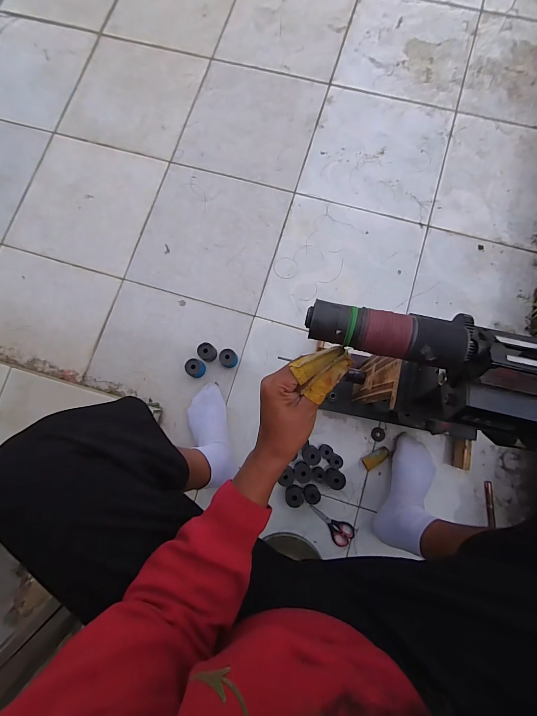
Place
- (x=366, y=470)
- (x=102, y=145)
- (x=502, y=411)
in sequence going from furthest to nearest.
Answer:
1. (x=102, y=145)
2. (x=366, y=470)
3. (x=502, y=411)

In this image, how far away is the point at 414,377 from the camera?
1.488 feet

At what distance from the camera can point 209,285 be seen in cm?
90.9

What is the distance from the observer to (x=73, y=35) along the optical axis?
107.9 cm

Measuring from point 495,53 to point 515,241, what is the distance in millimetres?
629

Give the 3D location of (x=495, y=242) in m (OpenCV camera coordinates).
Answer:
(0.648, -0.330, 0.909)

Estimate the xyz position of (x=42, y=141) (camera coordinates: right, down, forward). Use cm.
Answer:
(-70.9, -67.9, 99.8)

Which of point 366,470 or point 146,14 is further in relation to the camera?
point 146,14

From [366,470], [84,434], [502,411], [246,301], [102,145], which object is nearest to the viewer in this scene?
[502,411]

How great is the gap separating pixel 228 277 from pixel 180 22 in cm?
92.3

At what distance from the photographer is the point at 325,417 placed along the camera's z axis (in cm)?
84.3

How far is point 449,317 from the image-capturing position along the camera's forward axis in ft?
2.90

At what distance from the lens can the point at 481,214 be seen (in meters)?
0.92

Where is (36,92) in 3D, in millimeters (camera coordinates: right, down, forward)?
(-761, -869, 1042)

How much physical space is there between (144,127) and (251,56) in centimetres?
42.2

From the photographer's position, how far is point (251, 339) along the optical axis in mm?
887

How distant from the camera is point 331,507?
80.8 cm

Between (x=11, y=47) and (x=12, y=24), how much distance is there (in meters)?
0.09

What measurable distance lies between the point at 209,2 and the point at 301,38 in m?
0.34

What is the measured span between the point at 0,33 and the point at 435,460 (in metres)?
1.94

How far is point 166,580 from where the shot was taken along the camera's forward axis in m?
0.35

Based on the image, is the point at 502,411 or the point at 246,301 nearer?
the point at 502,411

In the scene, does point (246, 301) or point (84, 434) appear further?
point (246, 301)
